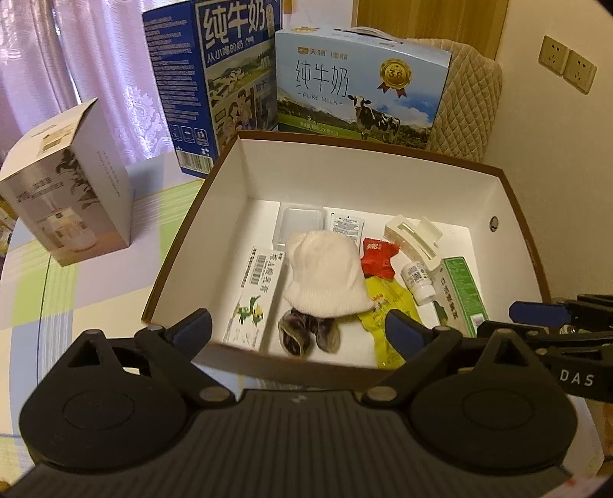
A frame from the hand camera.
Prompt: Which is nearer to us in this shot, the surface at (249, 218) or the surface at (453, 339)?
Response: The surface at (453, 339).

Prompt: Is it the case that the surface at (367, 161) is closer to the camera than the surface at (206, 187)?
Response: No.

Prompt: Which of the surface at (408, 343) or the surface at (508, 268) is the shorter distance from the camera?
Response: The surface at (408, 343).

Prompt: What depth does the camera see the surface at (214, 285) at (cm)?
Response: Approximately 30.8 cm.

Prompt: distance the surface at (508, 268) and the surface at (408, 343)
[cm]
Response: Approximately 24.3 cm.

